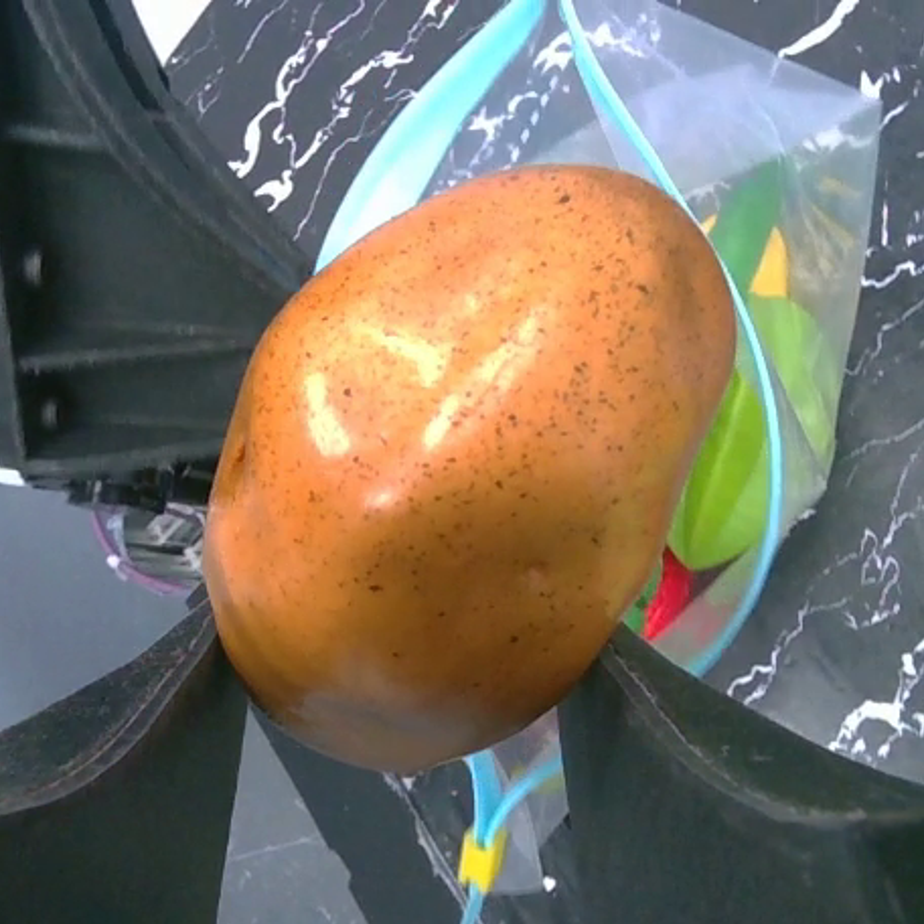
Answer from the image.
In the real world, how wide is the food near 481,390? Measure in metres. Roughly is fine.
I'd put it at 0.05 metres.
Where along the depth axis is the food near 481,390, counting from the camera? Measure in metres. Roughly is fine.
The food near 481,390 sits about 0.09 metres away.
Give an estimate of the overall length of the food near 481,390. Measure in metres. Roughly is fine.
Around 0.08 metres long.
